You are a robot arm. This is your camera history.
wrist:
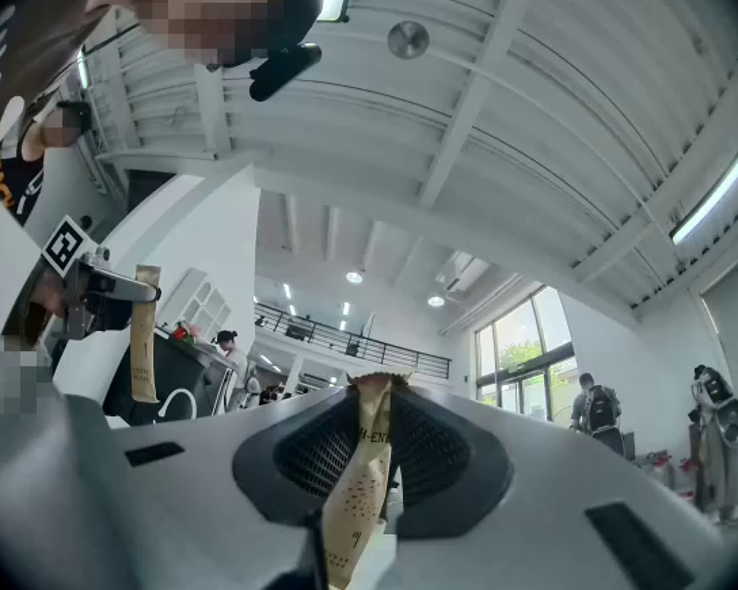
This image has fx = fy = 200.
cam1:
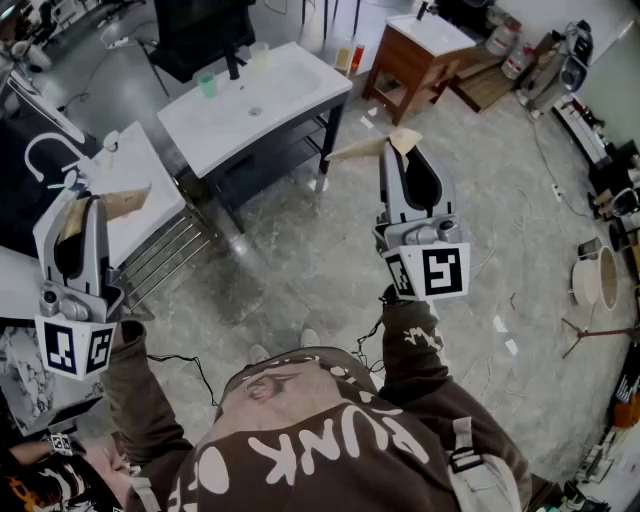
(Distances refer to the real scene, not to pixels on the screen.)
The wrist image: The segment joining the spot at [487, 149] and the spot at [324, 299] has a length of 20.7 ft.
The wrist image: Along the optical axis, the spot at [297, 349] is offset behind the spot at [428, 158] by 15.9 ft.
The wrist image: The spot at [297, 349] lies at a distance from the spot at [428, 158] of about 20.2 ft.
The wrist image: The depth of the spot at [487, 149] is 3.7 ft.
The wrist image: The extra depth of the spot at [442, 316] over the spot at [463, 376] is 5.6 ft.
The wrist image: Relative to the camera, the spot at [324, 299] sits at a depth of 22.6 ft.
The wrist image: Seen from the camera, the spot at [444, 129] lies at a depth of 3.6 ft.
